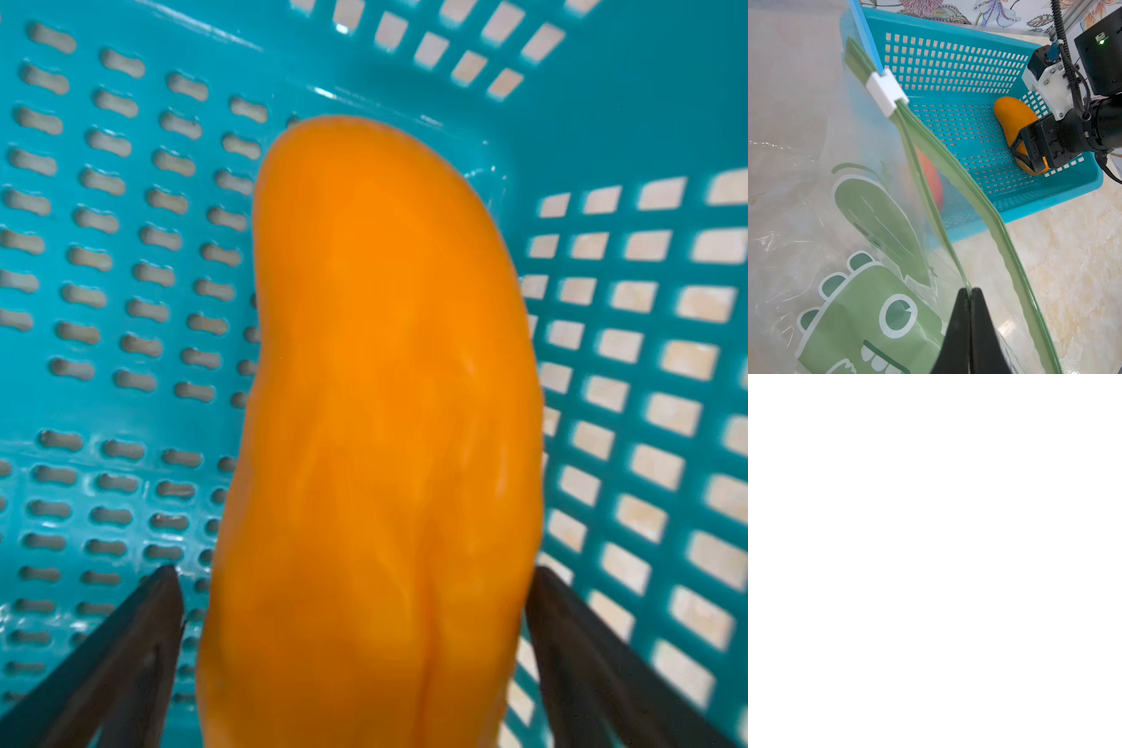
<question>Can you tell how much farther the camera is from the point at [992, 136] than from the point at [778, 87]?</question>
<answer>80mm</answer>
<question>Which of the point at [1117, 135] and the point at [950, 22] is the camera farther from?</question>
<answer>The point at [950, 22]</answer>
<question>Does the point at [1036, 130] appear deeper in the image than the point at [979, 44]?</question>
<answer>No</answer>
<question>How far apart, point to point, are the point at [992, 136] and the point at [1036, 130]?</question>
<answer>121mm</answer>
<question>Can you tell how far the point at [764, 158] is from the camera?</question>
<answer>275mm</answer>
